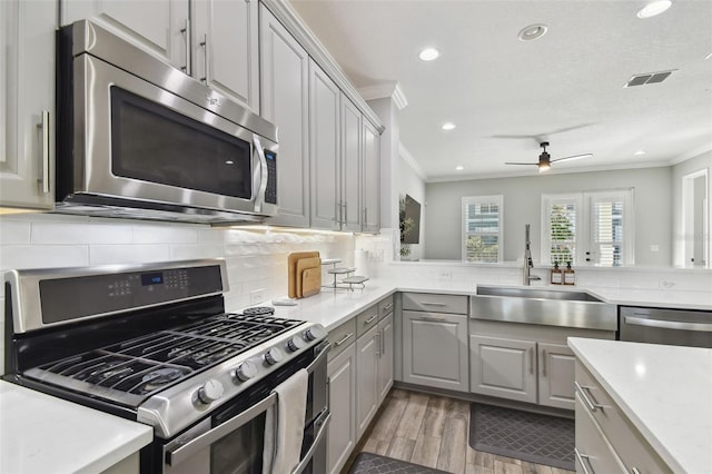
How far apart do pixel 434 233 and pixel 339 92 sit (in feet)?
18.9

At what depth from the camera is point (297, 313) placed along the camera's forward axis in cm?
180

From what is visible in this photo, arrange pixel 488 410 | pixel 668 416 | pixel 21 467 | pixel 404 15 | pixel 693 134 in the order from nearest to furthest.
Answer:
pixel 21 467, pixel 668 416, pixel 404 15, pixel 488 410, pixel 693 134

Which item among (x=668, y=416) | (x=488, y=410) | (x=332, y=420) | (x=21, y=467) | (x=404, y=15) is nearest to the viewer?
(x=21, y=467)

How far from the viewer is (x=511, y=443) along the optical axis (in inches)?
85.4

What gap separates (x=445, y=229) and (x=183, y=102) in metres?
7.10

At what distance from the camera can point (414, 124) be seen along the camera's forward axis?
167 inches

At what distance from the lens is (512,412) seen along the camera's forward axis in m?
2.56

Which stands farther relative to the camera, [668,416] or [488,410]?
[488,410]

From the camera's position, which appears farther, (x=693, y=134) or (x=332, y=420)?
(x=693, y=134)

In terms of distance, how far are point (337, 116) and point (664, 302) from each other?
252 centimetres

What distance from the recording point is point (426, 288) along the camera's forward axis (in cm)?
280

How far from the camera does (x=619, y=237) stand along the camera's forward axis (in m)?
6.41

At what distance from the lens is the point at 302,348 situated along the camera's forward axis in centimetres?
127

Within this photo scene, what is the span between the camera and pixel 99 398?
2.55ft

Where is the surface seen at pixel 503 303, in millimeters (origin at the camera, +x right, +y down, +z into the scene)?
(1115, 501, 2547)

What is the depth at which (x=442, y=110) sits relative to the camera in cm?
380

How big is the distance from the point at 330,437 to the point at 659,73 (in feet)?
12.7

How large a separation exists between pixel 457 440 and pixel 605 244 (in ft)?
19.9

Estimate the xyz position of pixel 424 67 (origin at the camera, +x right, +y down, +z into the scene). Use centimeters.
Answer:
(58, -144, 285)

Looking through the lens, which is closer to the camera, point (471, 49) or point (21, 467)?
point (21, 467)

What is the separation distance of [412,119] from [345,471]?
3600 mm

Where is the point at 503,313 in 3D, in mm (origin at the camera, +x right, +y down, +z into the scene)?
(1115, 576, 2547)
